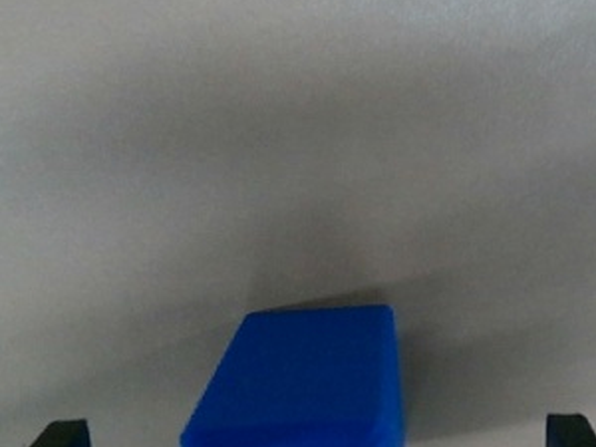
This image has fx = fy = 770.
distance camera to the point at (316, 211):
22.8 centimetres.
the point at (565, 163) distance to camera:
21.5 centimetres.
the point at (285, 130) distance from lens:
22.3 centimetres.
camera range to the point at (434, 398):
23.7 centimetres.
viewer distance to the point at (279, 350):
20.8 centimetres.
